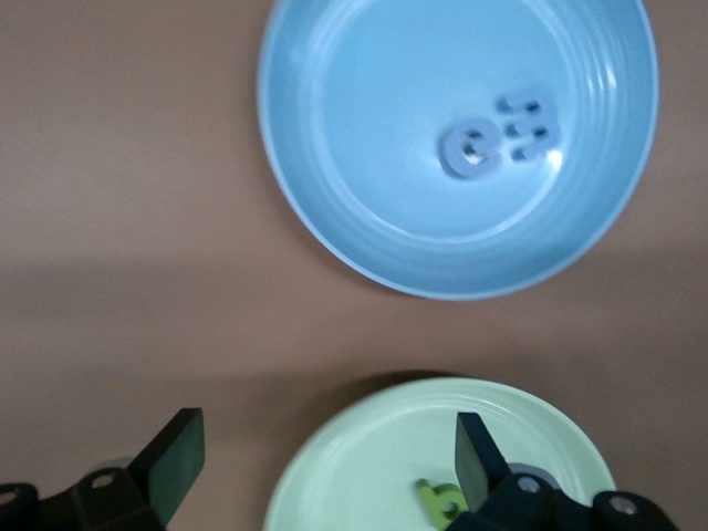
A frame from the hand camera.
The real-world distance between the point at x=37, y=222 and the point at x=127, y=128 is approximately 7 cm.
Along the camera's viewing axis, the point at x=440, y=21 is 23 cm out.
From the lens, the point at x=368, y=96 is about 23 cm away.
The distance from the camera to the point at x=127, y=128 comes out to 23 cm.
The distance between the lens and the point at x=288, y=354 is 24 cm.
The point at x=384, y=147 has a depth from the camera of 23 cm.
In camera coordinates, the point at x=418, y=55 has a depth of 23 cm.
